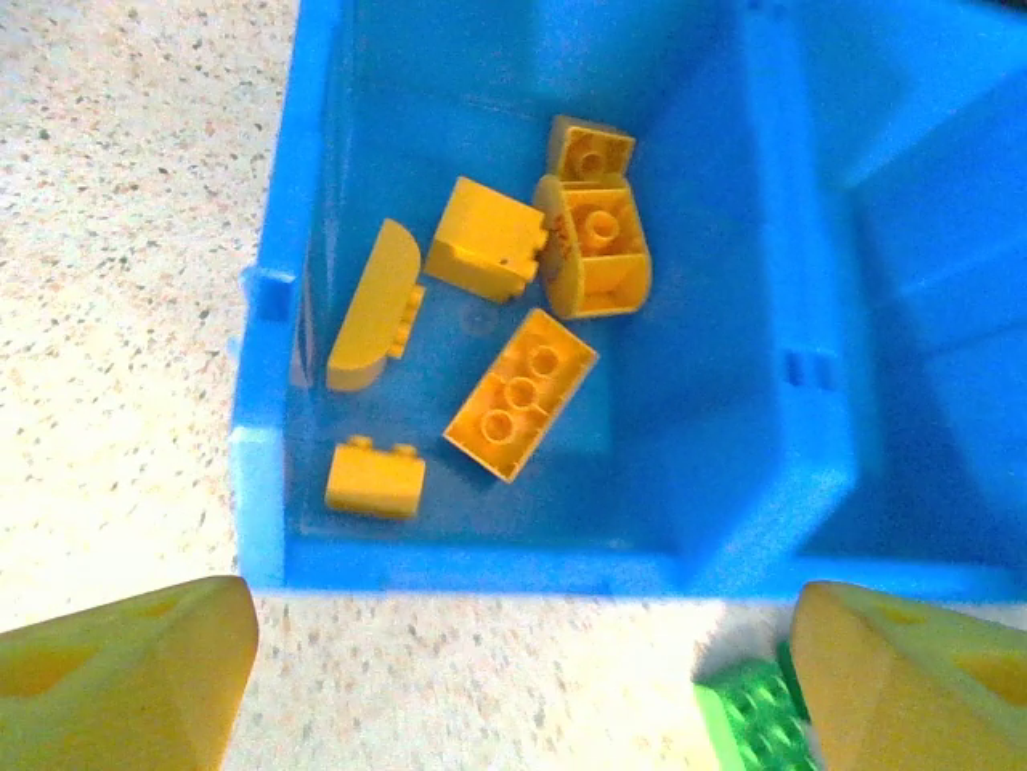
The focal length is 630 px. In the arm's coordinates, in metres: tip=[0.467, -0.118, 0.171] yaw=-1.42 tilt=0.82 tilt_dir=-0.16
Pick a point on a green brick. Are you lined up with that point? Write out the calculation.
Green brick: pixel (746, 715)
Going straight down, the gripper lands at: (418, 596)
Offset right in the image: about 0.135 m
Offset up in the image: about -0.047 m
Image right, in the arm's axes = (cos(yaw), sin(yaw)) = (cos(-1.42), sin(-1.42)) = (0.150, -0.989)
Image up, in the arm's axes = (-sin(yaw), cos(yaw)) = (0.989, 0.150)
Move = offset right * image right + offset up * image up = 0.135 * (0.150, -0.989) + (-0.047) * (0.989, 0.150) = (-0.026, -0.141) m
Goal = tip + move = (0.467, -0.118) + (-0.026, -0.141) = (0.441, -0.259) m
Length of the move = sqrt((-0.026)^2 + (-0.141)^2) = 0.143 m
Lined up (within 0.02 m)? 0.143 >= 0.02, so no
